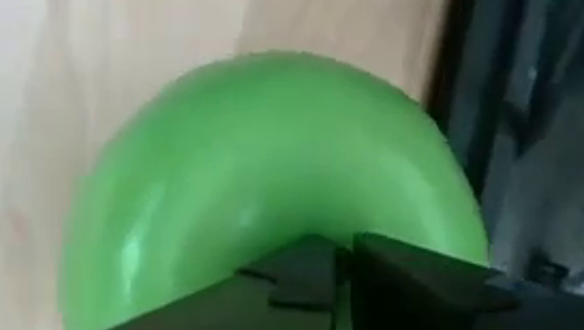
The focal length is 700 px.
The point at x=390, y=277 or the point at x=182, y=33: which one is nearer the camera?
The point at x=390, y=277.
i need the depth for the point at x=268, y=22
About 168 millimeters.
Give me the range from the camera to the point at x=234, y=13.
About 167 millimeters.
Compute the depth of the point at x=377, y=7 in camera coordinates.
About 171 millimeters.
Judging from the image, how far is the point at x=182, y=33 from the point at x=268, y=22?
About 21 millimeters.
